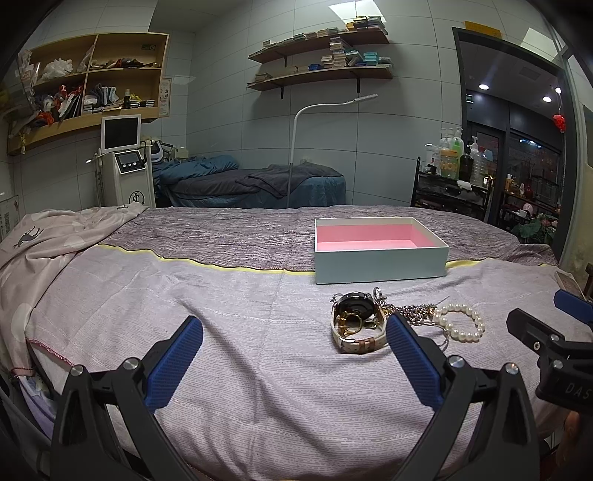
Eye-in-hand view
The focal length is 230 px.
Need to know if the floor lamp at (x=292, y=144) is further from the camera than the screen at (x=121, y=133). no
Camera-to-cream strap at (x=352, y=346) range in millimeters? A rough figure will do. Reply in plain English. That's 188 mm.
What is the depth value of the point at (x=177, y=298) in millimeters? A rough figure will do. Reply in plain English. Estimated at 274 mm.
